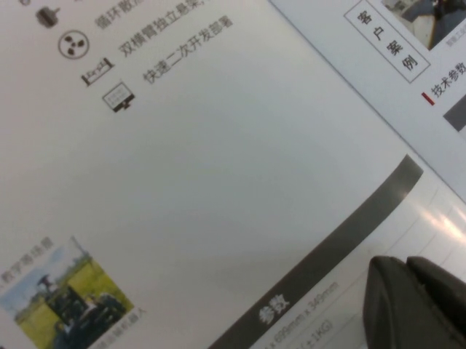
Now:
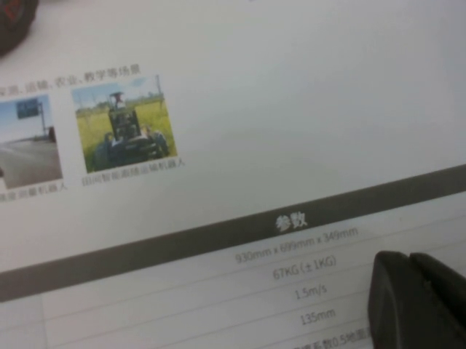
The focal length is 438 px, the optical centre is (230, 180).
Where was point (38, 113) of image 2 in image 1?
out of view
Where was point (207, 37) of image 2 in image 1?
out of view
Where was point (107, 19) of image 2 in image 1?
out of view
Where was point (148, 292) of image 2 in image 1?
out of view
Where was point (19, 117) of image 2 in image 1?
out of view
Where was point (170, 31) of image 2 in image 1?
out of view
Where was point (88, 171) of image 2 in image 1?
out of view
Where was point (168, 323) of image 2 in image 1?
out of view
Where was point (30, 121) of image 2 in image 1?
out of view
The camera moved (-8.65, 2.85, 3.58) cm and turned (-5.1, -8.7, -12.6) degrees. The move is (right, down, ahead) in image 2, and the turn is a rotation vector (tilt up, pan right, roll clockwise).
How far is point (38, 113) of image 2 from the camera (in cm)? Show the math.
Same point in image 1: out of view, so can't triangulate
Estimated depth ≈ 13.1 cm
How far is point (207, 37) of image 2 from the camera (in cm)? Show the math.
Same point in image 1: out of view, so can't triangulate
Estimated depth ≈ 14.0 cm
